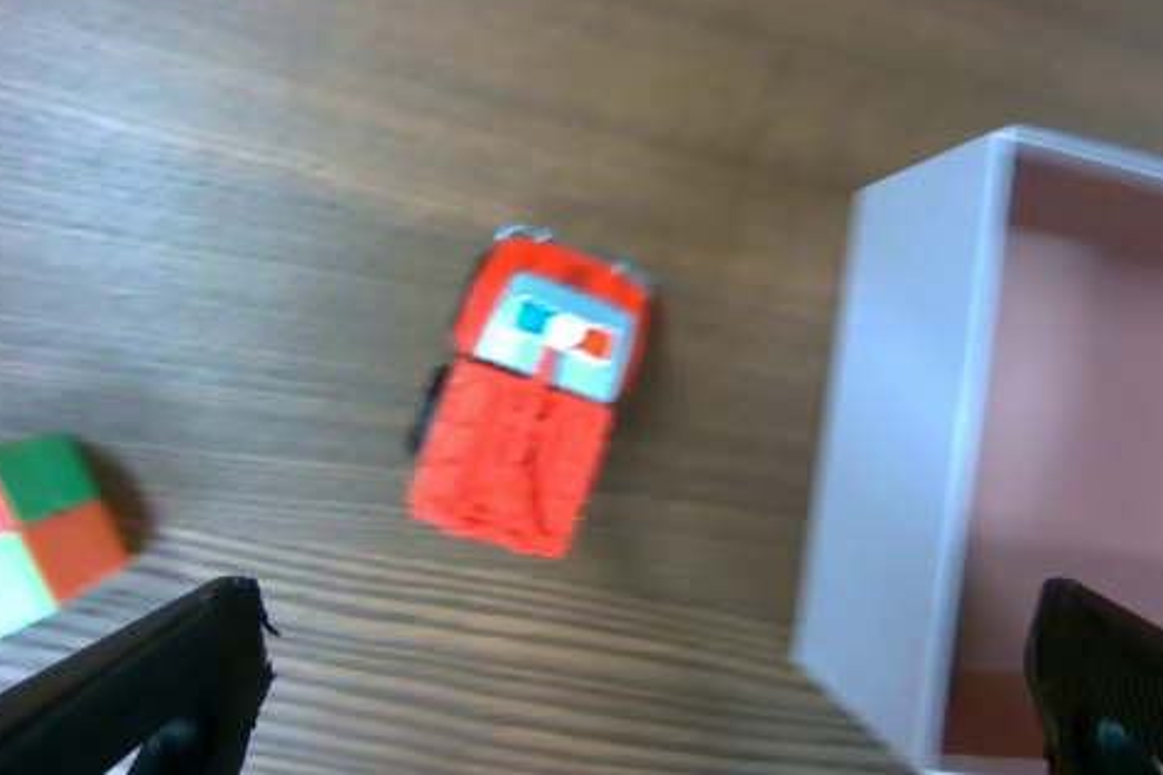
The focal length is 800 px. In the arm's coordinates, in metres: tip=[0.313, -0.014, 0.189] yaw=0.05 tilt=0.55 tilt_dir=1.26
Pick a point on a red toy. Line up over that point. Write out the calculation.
Red toy: pixel (511, 430)
Spot straight below the gripper: (545, 479)
Error right in the image ≈ -0.009 m
Error up in the image ≈ 0.013 m
Image right, in the arm's axes = (cos(yaw), sin(yaw)) = (cos(0.05), sin(0.05)) = (0.999, 0.050)
Image up, in the arm's axes = (-sin(yaw), cos(yaw)) = (-0.050, 0.999)
Move = error right · image right + error up · image up = -0.009 · (0.999, 0.050) + 0.013 · (-0.050, 0.999) = (-0.010, 0.013) m
Target = tip + move = (0.313, -0.014) + (-0.010, 0.013) = (0.303, -0.001) m
Distance to move = √((-0.010)² + 0.013²) = 0.016 m
Lined up already (within 0.02 m)? 0.016 < 0.02, so yes
